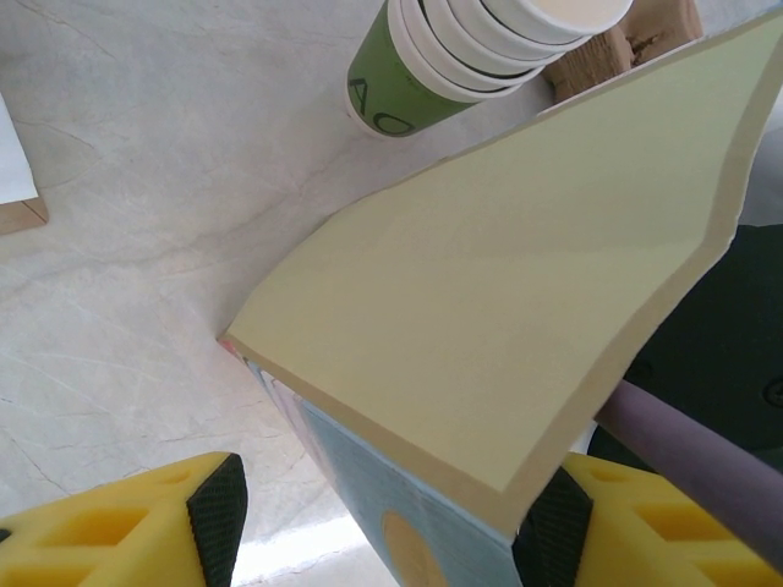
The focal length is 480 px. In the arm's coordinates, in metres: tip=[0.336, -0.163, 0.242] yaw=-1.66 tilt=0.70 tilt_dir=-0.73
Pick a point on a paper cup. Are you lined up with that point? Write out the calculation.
Paper cup: at (545, 21)
Going straight down, the gripper lands at: (220, 383)
Offset right in the picture ≈ 0.092 m
Offset up in the picture ≈ 0.151 m
Picture right, in the arm's axes = (cos(yaw), sin(yaw)) = (cos(-1.66), sin(-1.66)) = (-0.089, -0.996)
Picture up, in the arm's axes = (-sin(yaw), cos(yaw)) = (0.996, -0.089)
Move = offset right × picture right + offset up × picture up = 0.092 × (-0.089, -0.996) + 0.151 × (0.996, -0.089) = (0.142, -0.105) m
Target = tip + move = (0.336, -0.163) + (0.142, -0.105) = (0.478, -0.268) m
Distance to move = √(0.142² + (-0.105)²) = 0.177 m
Lined up (within 0.02 m)? 0.177 ≥ 0.02, so no
